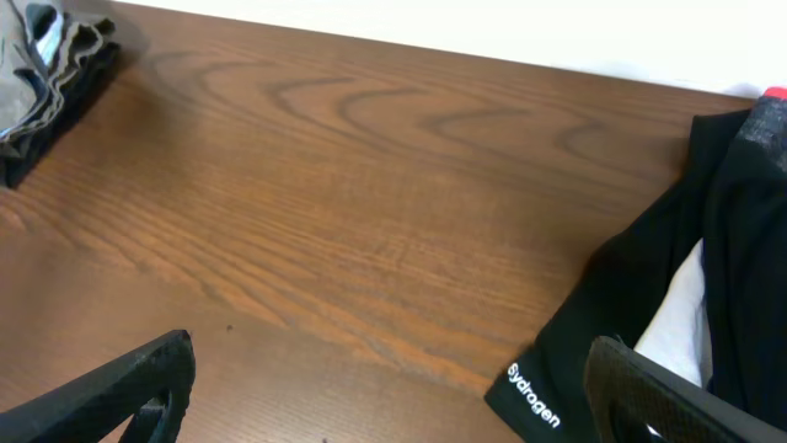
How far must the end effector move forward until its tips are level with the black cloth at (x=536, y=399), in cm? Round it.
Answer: ~14 centimetres
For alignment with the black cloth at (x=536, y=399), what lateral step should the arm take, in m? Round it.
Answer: right 0.11 metres
